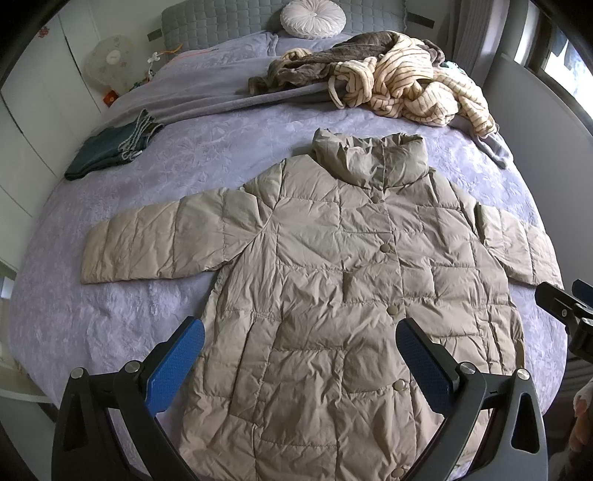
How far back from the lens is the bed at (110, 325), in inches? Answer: 12.0 in
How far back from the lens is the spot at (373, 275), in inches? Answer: 12.3 in
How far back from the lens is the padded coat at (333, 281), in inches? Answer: 12.5 in
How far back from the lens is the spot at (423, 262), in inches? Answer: 12.7 in
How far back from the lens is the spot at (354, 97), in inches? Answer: 19.9 in
